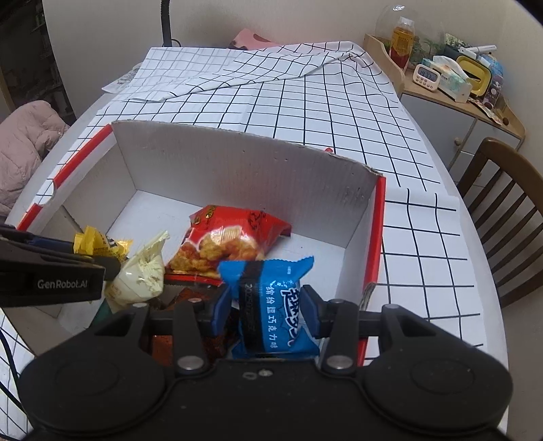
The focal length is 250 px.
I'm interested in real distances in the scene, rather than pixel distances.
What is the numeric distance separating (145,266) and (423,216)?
0.330 metres

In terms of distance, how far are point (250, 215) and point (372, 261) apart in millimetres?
107

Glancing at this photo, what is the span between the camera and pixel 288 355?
0.134 meters

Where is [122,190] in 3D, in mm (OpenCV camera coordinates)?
(-182, -51, 278)

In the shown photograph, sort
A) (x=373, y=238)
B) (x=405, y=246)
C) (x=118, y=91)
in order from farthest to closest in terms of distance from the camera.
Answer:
(x=118, y=91)
(x=405, y=246)
(x=373, y=238)

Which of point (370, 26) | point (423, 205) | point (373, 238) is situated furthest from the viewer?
point (370, 26)

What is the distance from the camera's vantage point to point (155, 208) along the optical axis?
290 millimetres

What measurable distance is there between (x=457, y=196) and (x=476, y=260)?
0.118m

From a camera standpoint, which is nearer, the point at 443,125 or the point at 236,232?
the point at 236,232

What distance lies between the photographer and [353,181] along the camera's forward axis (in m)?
0.195

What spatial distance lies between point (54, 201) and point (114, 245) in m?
0.086

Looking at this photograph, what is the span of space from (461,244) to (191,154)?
35.3 cm

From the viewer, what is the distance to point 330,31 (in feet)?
2.102

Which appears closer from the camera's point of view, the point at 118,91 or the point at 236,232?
the point at 236,232

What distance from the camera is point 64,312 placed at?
0.204m

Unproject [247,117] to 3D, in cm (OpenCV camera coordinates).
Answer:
(-3.4, -20.2, 41.4)

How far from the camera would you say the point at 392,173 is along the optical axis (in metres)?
0.342

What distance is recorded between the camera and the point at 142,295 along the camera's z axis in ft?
0.547

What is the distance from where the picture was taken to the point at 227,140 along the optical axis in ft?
0.682

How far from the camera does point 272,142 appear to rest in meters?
0.196

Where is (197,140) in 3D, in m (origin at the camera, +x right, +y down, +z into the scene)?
(-0.064, -0.084, 0.216)

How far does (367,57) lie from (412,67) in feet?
0.584

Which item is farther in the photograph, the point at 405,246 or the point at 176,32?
the point at 176,32
